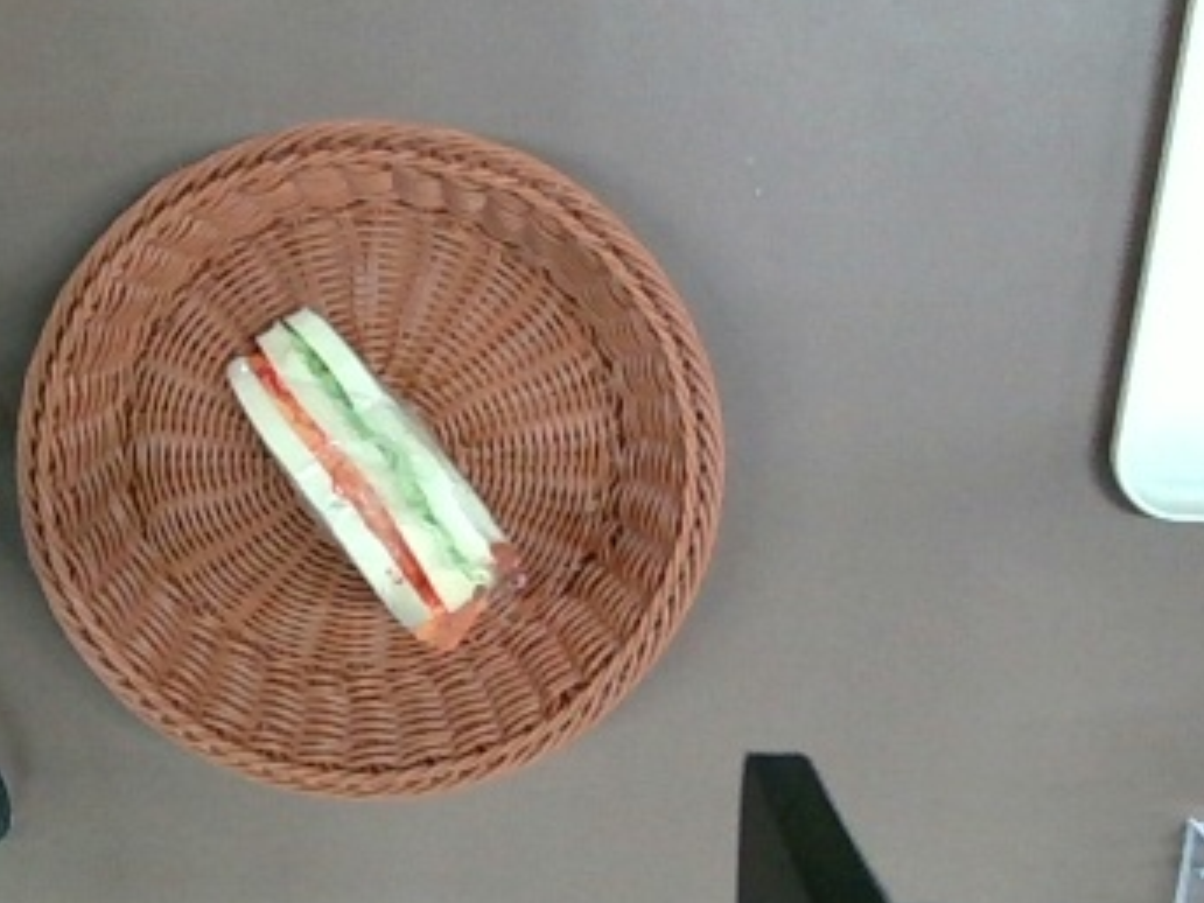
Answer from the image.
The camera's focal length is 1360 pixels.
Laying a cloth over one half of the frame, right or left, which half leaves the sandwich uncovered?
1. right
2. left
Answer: 1. right
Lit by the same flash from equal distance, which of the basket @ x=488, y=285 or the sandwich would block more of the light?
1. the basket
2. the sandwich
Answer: 1. the basket
